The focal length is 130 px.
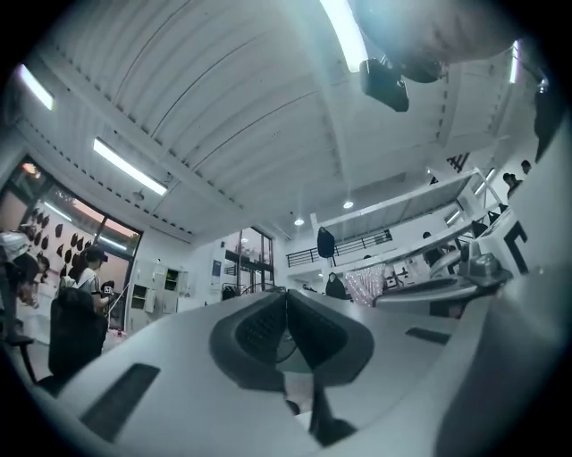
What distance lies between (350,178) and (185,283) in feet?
12.027

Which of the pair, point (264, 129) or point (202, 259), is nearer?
point (264, 129)

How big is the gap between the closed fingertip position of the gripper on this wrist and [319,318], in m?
0.043

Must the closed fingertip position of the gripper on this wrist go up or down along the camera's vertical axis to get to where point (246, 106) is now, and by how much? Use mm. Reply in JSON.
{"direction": "up", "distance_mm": 1243}

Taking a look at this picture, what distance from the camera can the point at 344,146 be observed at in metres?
1.386

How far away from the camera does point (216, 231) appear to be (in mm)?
2764

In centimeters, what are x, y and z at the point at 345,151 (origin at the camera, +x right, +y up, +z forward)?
(73.9, 90.3, 144.4)

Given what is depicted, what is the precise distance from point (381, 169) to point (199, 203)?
308.9 centimetres

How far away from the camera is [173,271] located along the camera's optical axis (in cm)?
220.5

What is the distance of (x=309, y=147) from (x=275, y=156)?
1.478ft

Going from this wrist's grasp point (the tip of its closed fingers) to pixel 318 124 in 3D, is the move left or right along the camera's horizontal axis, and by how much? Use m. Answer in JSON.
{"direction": "right", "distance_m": 0.374}

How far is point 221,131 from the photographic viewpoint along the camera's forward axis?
49.09 inches

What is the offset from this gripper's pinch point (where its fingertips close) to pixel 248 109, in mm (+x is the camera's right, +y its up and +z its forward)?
(-373, 1229, 981)

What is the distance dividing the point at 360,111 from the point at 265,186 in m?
1.634

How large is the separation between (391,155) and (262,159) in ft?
6.193

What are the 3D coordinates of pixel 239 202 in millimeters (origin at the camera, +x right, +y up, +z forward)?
(-803, 406, 2315)

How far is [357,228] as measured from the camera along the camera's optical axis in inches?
54.44

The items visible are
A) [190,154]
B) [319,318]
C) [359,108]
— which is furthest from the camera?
[190,154]

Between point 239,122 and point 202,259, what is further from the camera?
point 202,259

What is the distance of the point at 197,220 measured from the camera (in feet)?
8.366

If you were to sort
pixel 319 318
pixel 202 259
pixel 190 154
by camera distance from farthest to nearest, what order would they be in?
pixel 202 259
pixel 190 154
pixel 319 318

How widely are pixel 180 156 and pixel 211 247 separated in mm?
2774

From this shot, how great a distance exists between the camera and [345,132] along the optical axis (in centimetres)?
135.9

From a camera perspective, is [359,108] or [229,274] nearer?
[359,108]

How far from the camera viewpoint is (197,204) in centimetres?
217.1

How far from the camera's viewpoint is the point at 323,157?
66.34 inches

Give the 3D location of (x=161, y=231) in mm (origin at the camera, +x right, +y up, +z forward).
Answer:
(-2784, -154, 2398)
